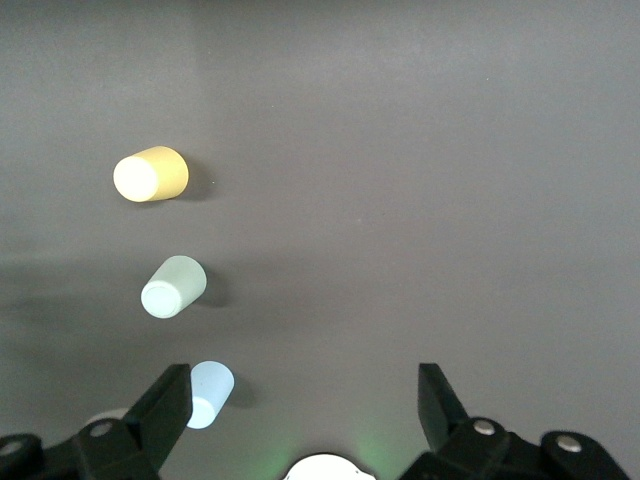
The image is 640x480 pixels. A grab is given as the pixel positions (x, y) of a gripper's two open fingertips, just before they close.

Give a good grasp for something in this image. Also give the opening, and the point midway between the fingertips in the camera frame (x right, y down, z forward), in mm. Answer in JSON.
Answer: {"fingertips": [[149, 270], [194, 308]], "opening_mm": 83, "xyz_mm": [-215, 69, 552]}

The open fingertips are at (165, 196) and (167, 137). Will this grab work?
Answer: No

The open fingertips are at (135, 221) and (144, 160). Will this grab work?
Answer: No

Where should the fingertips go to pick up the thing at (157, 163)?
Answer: [[139, 144], [161, 206]]

